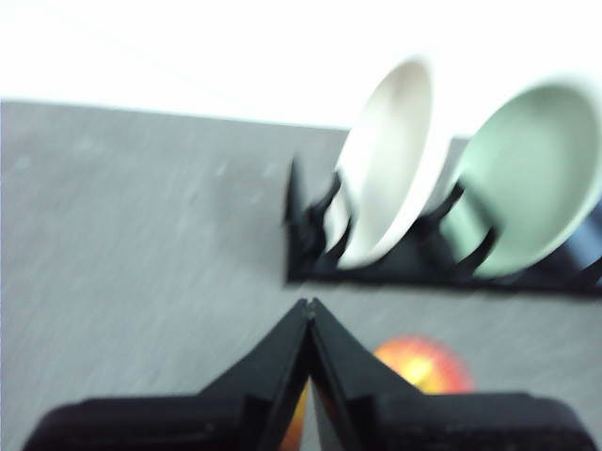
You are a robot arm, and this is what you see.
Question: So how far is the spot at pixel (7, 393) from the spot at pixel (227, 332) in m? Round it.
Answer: 0.15 m

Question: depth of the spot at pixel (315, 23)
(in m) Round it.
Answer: 0.67 m

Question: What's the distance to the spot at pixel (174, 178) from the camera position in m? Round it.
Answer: 0.55 m

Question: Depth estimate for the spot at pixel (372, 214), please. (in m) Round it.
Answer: 0.42 m

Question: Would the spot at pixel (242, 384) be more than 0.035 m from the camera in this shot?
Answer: yes

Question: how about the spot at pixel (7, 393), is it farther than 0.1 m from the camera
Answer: yes

